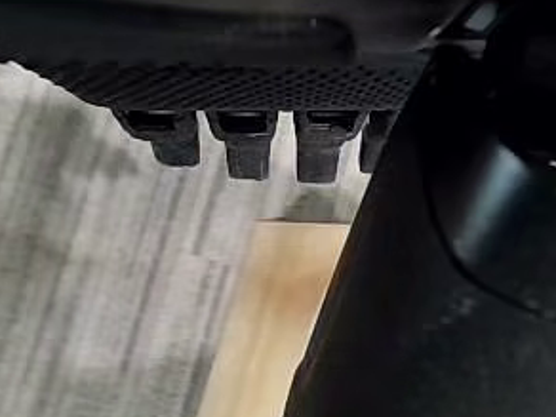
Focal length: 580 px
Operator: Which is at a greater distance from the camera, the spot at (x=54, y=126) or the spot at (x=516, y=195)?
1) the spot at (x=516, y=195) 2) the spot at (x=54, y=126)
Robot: 2)
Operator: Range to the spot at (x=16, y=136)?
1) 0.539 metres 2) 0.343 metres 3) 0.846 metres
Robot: 1)
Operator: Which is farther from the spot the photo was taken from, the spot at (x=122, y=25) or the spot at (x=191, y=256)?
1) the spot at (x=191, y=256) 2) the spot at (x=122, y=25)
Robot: 1)
